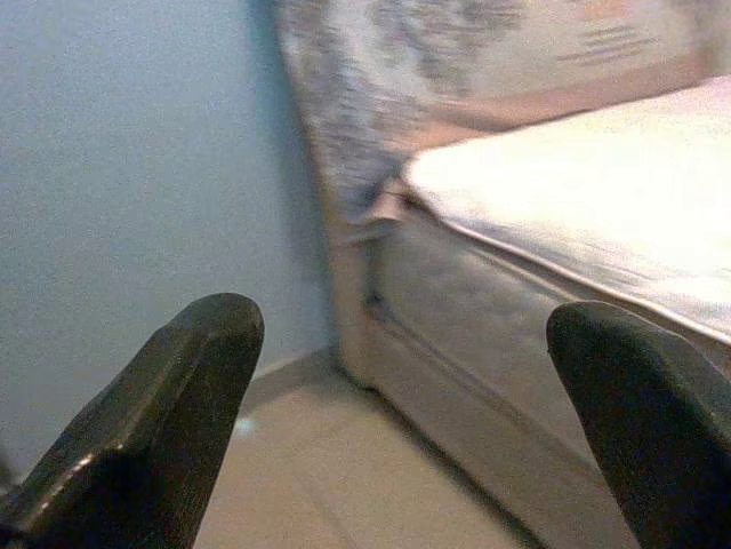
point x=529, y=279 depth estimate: 0.593 meters
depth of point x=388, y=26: 0.763 meters
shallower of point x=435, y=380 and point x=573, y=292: Point x=573, y=292
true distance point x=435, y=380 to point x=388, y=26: 0.606 meters
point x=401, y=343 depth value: 0.886 meters
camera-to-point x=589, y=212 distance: 0.557 meters
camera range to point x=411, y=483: 0.876 meters
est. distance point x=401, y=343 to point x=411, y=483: 0.263 meters
